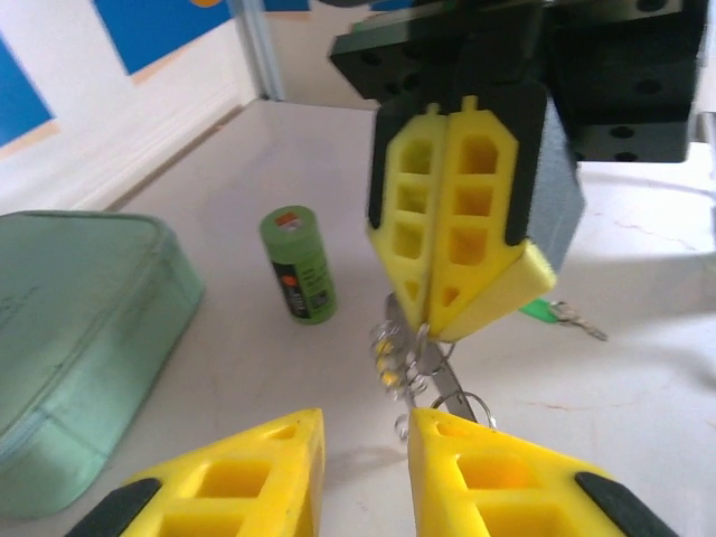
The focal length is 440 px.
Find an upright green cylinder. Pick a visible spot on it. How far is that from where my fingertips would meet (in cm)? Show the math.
Where the fingertips would meet: pixel (366, 431), depth ≈ 9.4 cm
Upright green cylinder: pixel (298, 264), depth ≈ 36.8 cm
Forward = object depth - fingertip depth = 36.8 - 9.4 = 27.4 cm
Right of the fingertips ≈ -5.2 cm
Down from the fingertips ≈ -3.8 cm
Distance = sqrt(forward^2 + right^2 + down^2) = sqrt(27.4^2 + (-5.2)^2 + (-3.8)^2) = 28.1 cm
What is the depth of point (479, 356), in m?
0.377
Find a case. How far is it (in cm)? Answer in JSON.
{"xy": [78, 323], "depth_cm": 33.9}
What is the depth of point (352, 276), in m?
0.464
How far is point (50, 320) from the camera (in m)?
0.345
